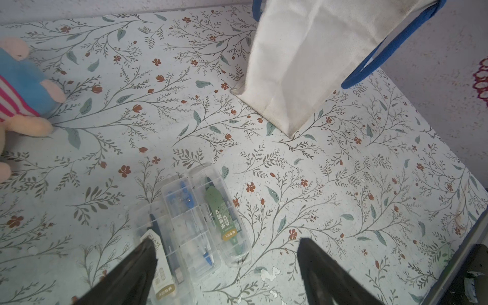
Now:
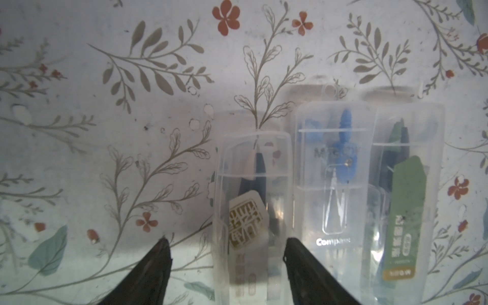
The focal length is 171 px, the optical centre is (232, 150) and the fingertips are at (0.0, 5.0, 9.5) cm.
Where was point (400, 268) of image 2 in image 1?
[229, 231]
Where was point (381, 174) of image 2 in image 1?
[204, 197]
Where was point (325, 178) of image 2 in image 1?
[182, 209]
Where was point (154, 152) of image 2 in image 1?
[103, 237]
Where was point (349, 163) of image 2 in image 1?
[189, 199]
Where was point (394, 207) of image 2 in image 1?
[212, 208]
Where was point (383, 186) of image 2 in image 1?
[205, 201]
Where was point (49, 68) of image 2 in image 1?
[47, 223]
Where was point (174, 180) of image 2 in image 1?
[116, 246]
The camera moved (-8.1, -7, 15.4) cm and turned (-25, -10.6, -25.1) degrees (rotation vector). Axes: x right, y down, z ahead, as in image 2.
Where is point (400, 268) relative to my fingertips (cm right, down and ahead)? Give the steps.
Match in image 1: (229, 231)
Lens distortion: small
With the camera's turn undone = (229, 231) rotated by (25, 10.6, 25.1) degrees = (243, 152)
Shift in x = 243 - 400 = -157 px
Pixels from centre = 243 - 232 = 11 px
Depth = (focal length * move right - pixels from centre * move ahead) / shift = (171 * (-8.1) - 11 * 15.4) / (-157) = (-1385.1 - 169.4) / (-157) = -1554.5 / (-157) = 9.9 cm
Right of the camera: about 9.8 cm
Down from the camera: about 6.4 cm
Offset = (right, down, depth) - fingertips = (9.8, 6.4, 9.9) - (0.0, 5.0, 9.5) = (9.8, 1.4, 0.4) cm
Would closing now pinch that exact spot? no
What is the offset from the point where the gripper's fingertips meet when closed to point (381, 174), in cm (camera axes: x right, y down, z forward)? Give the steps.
Match in image 1: (204, 197)
Lens distortion: small
With the camera's turn undone = (204, 197) rotated by (25, 10.6, 25.1) degrees = (235, 114)
Shift in x = 235 - 381 = -146 px
Pixels from centre = 235 - 232 = 3 px
Depth = (focal length * move right - pixels from centre * move ahead) / shift = (171 * (-8.1) - 3 * 15.4) / (-146) = (-1385.1 - 46.2) / (-146) = -1431.3 / (-146) = 9.8 cm
Right of the camera = (x - centre x) * depth / focal length = (381 - 232) * 9.8 / 171 = 8.5 cm
Down from the camera = (y - centre y) * depth / focal length = (174 - 150) * 9.8 / 171 = 1.4 cm
Offset = (right, down, depth) - fingertips = (8.5, 1.4, 9.8) - (0.0, 5.0, 9.5) = (8.5, -3.6, 0.3) cm
Would closing now pinch that exact spot? no
